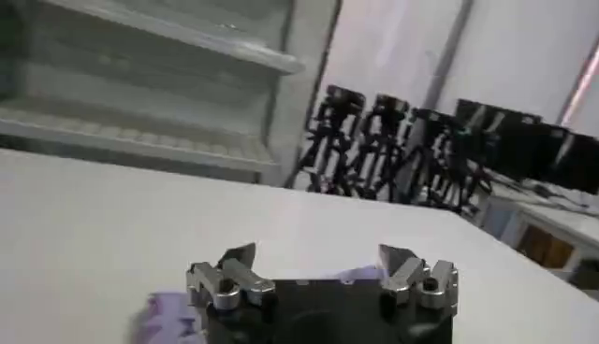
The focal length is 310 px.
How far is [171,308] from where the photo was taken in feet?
0.95

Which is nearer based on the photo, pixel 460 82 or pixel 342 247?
pixel 342 247

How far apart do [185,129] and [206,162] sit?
31.3 cm

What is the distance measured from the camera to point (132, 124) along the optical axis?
1.12 metres

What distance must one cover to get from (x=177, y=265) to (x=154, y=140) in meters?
0.76

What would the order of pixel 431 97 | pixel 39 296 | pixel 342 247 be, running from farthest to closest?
pixel 431 97 > pixel 342 247 > pixel 39 296

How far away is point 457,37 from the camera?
6.163ft

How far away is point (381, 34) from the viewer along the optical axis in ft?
5.59

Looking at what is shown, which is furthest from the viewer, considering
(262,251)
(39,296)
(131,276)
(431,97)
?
(431,97)

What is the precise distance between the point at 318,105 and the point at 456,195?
2.816ft

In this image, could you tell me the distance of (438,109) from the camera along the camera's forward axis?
202.9 cm

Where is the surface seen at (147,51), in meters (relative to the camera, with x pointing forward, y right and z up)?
(1.149, -0.573, 0.465)

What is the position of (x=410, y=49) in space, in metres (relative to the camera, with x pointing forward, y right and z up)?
(1.807, 0.646, 0.747)

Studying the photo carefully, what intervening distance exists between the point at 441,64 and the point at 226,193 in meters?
1.81

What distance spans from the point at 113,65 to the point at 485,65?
2153 mm

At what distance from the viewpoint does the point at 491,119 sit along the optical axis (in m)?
1.81

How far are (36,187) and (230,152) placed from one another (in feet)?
2.28

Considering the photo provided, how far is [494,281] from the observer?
1.875ft

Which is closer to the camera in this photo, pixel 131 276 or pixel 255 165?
pixel 131 276

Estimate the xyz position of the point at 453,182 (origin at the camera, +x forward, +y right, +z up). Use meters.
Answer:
(1.523, 0.757, -0.033)

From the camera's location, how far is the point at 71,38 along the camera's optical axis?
3.493ft

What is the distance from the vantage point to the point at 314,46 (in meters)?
1.02

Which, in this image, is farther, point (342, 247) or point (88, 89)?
point (88, 89)
